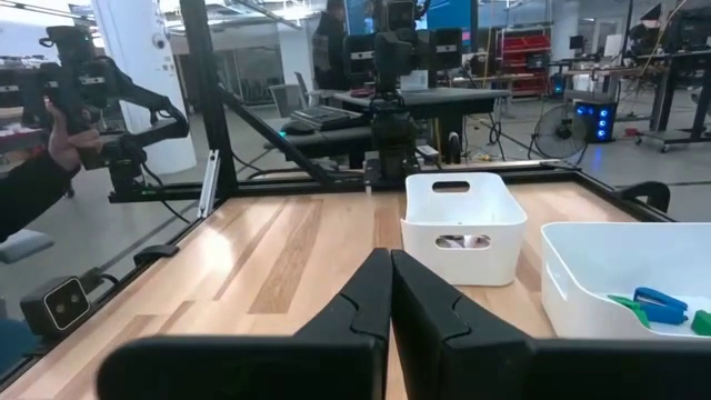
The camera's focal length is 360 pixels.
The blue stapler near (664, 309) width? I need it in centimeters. 2.7 centimeters.
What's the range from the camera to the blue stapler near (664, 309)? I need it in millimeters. 329 millimeters.
